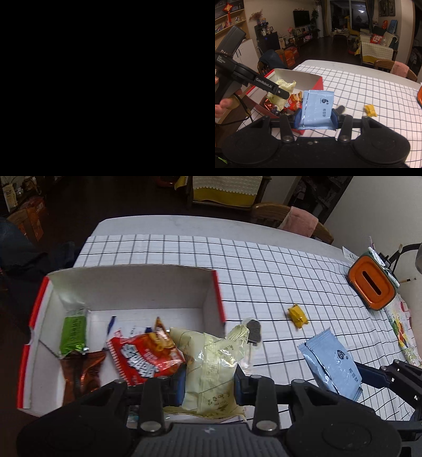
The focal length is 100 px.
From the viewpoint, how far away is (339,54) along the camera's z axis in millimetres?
2515

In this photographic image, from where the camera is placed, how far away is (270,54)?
907mm

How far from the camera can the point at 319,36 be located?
4.20 m

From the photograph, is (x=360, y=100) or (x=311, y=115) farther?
(x=360, y=100)

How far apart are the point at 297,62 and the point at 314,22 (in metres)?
2.86

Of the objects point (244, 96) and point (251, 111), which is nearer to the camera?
point (251, 111)

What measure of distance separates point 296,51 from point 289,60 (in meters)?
0.47

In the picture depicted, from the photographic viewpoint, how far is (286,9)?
2269mm

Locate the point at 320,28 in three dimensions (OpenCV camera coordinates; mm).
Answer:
(167, -2890, 4033)

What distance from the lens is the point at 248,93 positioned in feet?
1.13

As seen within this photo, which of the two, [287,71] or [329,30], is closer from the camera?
[287,71]

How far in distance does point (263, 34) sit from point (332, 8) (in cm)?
379.6

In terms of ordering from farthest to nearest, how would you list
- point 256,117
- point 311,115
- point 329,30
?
point 329,30 → point 256,117 → point 311,115

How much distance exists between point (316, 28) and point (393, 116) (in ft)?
15.83

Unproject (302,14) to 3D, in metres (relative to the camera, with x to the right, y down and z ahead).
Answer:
(-0.582, -2.946, 2.999)

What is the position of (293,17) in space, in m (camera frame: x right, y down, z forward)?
(-0.839, -2.550, 2.705)

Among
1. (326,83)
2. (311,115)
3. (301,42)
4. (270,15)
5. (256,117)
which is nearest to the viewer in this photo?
(311,115)

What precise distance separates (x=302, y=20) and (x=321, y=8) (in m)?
1.39

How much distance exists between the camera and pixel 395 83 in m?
0.45

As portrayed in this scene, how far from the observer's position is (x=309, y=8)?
3.28 m

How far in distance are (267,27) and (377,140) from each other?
258.1 centimetres

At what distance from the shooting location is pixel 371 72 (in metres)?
0.54

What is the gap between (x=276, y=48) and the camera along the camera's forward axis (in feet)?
6.99
